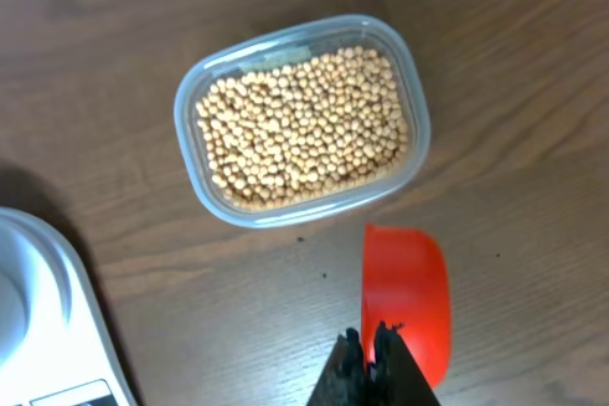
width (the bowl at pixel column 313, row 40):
159 millimeters
